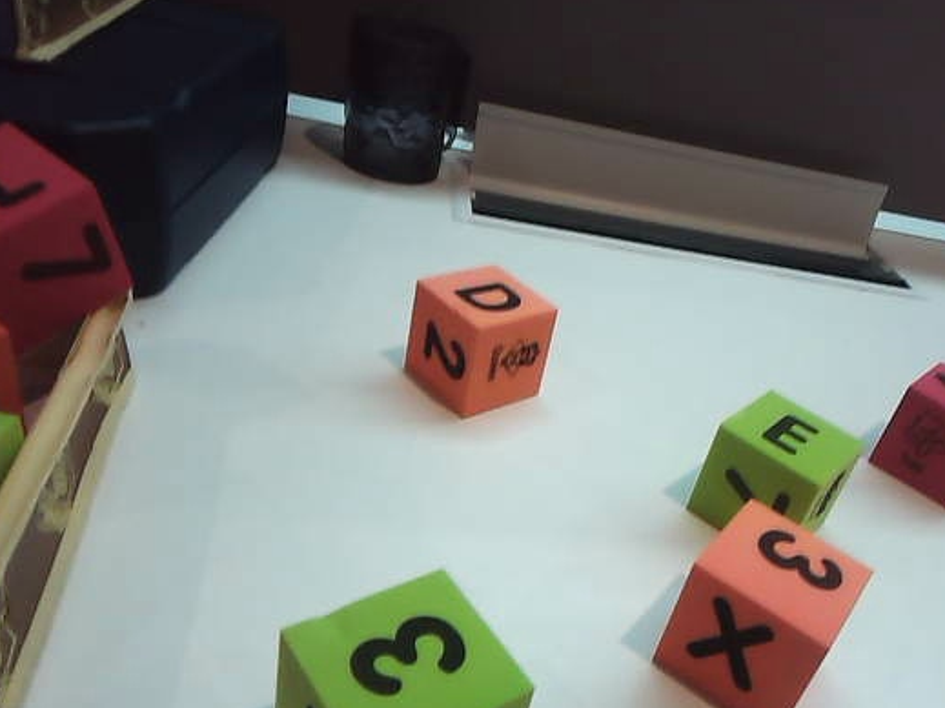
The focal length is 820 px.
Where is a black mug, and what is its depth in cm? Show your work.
Pixel: (403, 99)
Edge pixels: (351, 94), (459, 108)
Span in the image = √((459 - 351)² + (108 - 94)²) = 109 px
True span ≈ 8.3 cm
Depth = focal length · true span / span in the image = 820 · 8.3 / 109 = 62.4 cm
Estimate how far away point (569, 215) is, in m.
0.663
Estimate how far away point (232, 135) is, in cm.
48.2
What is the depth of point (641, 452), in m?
0.417
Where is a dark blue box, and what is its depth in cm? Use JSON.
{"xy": [164, 137], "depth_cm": 38.9}
